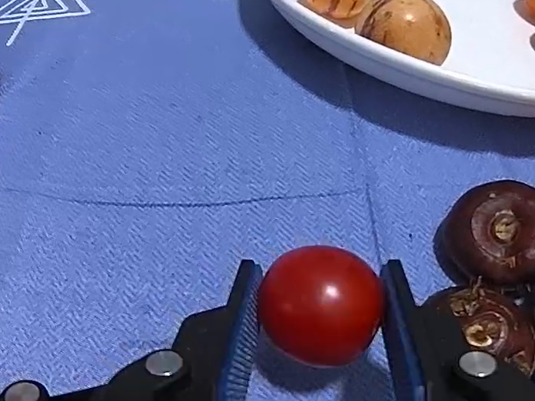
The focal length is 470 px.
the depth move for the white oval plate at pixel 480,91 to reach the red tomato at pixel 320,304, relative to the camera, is closer
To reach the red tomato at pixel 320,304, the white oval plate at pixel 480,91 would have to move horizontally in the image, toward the left.
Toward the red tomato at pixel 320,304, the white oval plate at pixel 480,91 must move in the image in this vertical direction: down.
